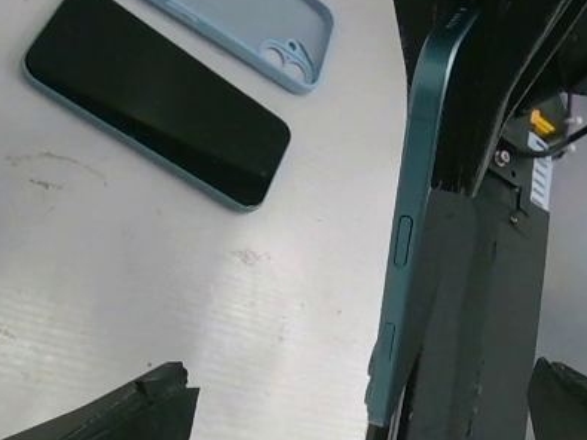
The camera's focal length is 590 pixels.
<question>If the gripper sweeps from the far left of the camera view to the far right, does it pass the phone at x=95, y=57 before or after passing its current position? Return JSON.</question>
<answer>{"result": "before"}</answer>
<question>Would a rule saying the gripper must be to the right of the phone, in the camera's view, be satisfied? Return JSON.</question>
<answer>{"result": "yes"}</answer>
